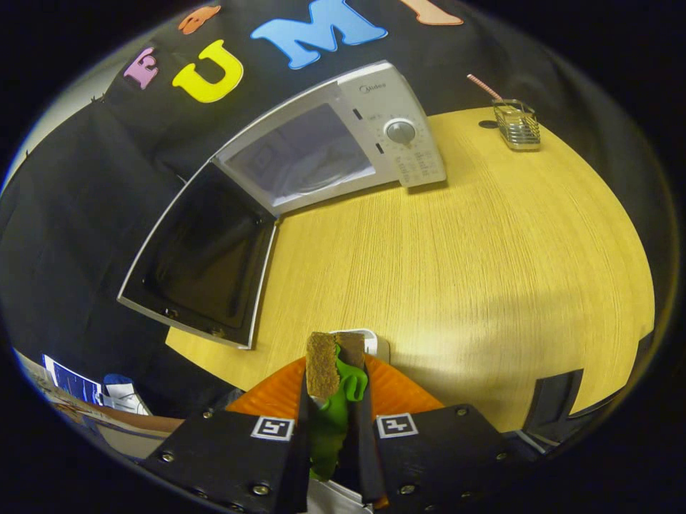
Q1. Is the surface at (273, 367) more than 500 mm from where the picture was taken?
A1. nope

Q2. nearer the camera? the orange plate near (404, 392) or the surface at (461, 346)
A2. orange plate near (404, 392)

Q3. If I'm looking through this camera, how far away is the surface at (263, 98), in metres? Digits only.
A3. 0.575

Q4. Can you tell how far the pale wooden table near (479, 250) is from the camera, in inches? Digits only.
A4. 10.5

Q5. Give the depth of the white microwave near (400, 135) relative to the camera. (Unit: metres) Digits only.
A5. 0.266

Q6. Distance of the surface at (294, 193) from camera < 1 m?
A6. yep

